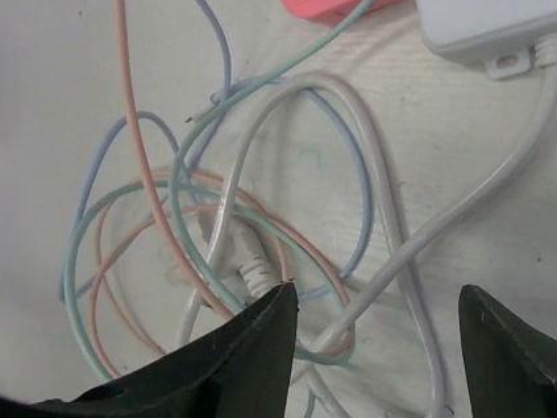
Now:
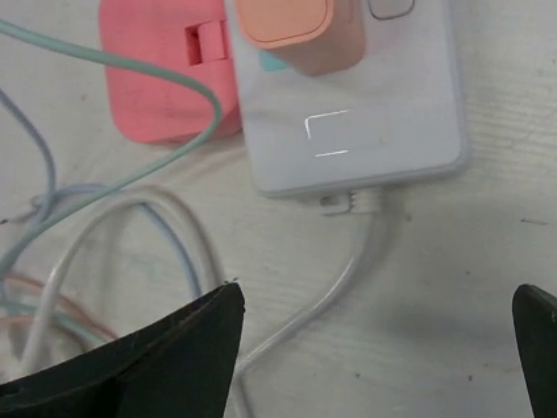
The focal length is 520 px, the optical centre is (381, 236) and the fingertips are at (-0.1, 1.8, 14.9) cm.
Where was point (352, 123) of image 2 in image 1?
out of view
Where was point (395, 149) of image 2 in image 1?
out of view
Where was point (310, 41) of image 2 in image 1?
out of view
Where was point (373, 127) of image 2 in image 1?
out of view
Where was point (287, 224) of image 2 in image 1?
[460, 96]
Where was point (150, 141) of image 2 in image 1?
[316, 16]
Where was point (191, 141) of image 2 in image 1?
[357, 7]
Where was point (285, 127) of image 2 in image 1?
out of view
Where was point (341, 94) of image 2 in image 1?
out of view
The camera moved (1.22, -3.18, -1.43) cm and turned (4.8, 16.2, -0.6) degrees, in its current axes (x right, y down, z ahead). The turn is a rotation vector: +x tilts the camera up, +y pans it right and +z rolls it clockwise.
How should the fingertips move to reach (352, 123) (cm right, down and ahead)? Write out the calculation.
In image 1: out of view, so can't triangulate
Depth by eye: about 17.7 cm
Right of the camera = (x - centre x) * depth / focal length = (352 - 381) * 17.7 / 520 = -1.0 cm
Down from the camera = (y - centre y) * depth / focal length = (123 - 236) * 17.7 / 520 = -3.8 cm
From the fingertips = (right, down, depth) - fingertips = (-1.0, -3.8, 17.7) - (-0.1, 1.8, 14.9) = (-0.9, -5.6, 2.8) cm
Between the fingers? no
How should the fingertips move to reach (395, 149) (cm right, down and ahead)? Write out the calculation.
In image 1: out of view, so can't triangulate
Depth by eye: about 17.6 cm
Right of the camera = (x - centre x) * depth / focal length = (395 - 381) * 17.6 / 520 = 0.5 cm
Down from the camera = (y - centre y) * depth / focal length = (149 - 236) * 17.6 / 520 = -2.9 cm
From the fingertips = (right, down, depth) - fingertips = (0.5, -2.9, 17.6) - (-0.1, 1.8, 14.9) = (0.6, -4.7, 2.7) cm
Between the fingers? no
